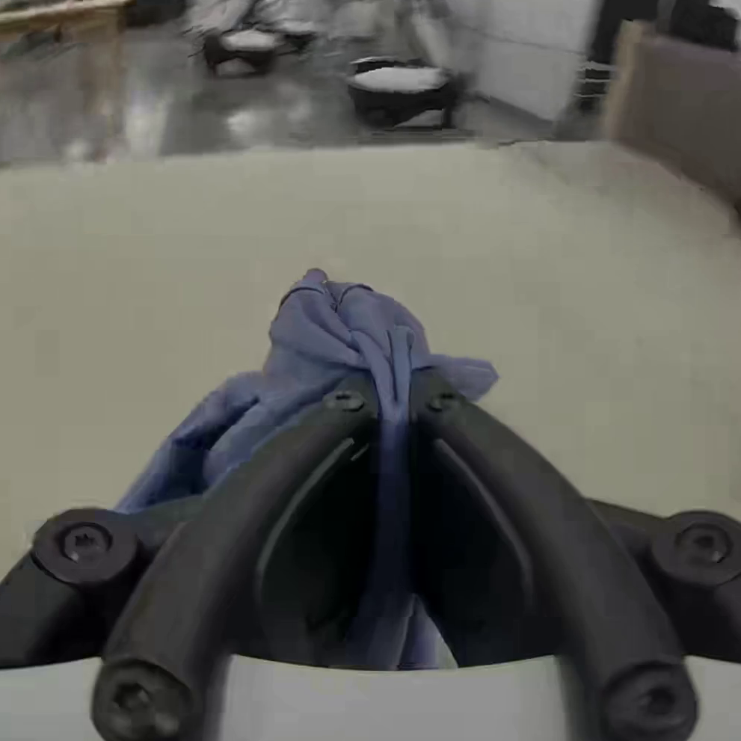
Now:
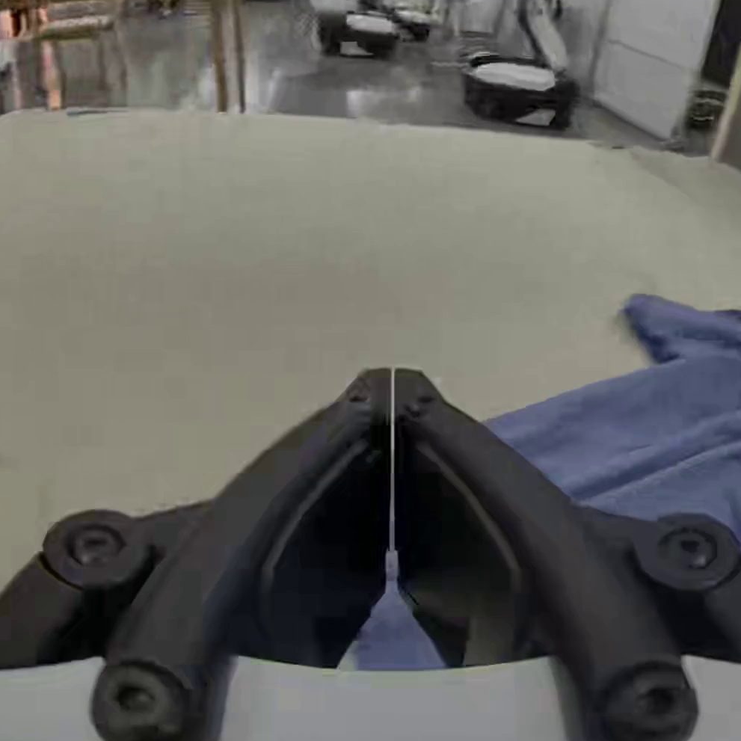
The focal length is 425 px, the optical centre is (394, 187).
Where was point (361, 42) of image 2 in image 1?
[244, 60]
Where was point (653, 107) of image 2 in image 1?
[539, 93]
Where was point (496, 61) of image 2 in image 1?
[381, 66]
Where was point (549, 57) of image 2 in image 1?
[434, 56]
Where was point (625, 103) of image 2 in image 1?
[511, 93]
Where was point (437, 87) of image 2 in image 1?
[323, 98]
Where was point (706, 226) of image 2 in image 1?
[609, 216]
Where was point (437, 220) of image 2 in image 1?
[311, 260]
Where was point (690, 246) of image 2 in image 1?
[594, 243]
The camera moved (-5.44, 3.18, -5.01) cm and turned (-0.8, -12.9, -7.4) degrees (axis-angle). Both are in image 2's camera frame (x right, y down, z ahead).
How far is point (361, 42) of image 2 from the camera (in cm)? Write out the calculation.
Same point in image 1: (244, 60)
Lens distortion: too large to triangulate
Depth by eye: about 344.6 cm
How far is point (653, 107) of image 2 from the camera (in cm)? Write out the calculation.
Same point in image 1: (539, 93)
Lens distortion: too large to triangulate
Depth by eye: about 258.3 cm
